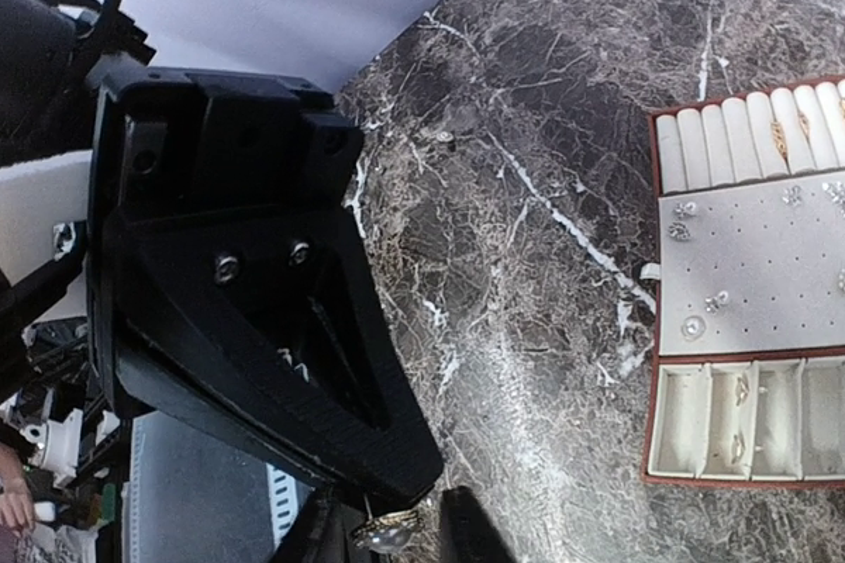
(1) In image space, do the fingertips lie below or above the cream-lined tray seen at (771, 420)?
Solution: below
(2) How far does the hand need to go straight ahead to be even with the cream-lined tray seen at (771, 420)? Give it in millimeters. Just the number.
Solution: 60
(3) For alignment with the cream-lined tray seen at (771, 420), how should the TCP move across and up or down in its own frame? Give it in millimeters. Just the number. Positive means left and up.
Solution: (-178, -52)
